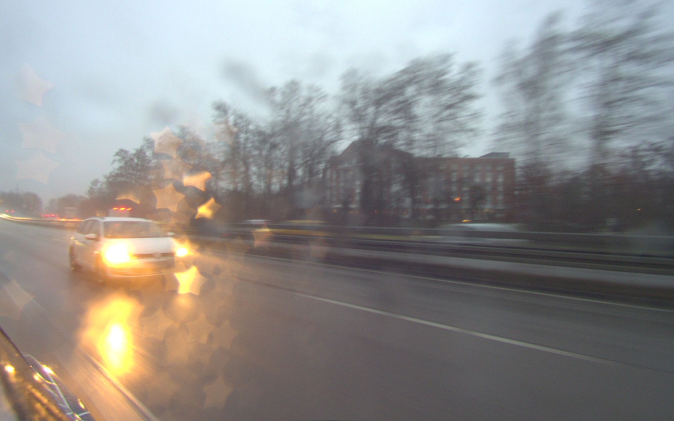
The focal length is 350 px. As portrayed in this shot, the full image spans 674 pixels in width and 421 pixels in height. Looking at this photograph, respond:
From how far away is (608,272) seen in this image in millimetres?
7418

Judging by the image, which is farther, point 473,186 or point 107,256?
point 473,186

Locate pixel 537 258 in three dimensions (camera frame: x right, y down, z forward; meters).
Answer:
(4.75, 1.10, 8.07)

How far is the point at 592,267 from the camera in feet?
24.6

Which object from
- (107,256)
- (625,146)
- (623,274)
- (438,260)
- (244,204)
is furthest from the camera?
(244,204)

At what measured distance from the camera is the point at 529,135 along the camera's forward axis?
30.2m

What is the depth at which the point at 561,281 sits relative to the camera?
25.7 feet

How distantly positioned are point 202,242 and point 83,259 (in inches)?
385

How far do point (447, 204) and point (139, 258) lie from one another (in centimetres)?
2898

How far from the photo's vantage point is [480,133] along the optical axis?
1265 inches

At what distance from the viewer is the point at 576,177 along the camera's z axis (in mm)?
22077

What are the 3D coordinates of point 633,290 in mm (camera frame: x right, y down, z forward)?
(5840, 1525, 6782)

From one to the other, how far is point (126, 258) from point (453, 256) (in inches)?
337

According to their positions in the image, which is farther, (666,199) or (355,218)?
(355,218)

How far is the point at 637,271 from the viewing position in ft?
22.8

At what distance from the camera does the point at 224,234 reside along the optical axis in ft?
56.7

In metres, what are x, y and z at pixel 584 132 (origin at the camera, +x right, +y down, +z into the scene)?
(17.34, -5.10, 24.06)

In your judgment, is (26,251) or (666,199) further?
(666,199)

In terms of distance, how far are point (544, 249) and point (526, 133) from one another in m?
25.9

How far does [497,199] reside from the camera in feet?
85.7

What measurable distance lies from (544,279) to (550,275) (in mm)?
227

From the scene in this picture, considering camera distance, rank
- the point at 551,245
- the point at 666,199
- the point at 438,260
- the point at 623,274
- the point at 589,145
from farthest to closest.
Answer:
the point at 589,145 > the point at 666,199 > the point at 438,260 > the point at 551,245 > the point at 623,274

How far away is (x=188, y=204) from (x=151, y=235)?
62.8m
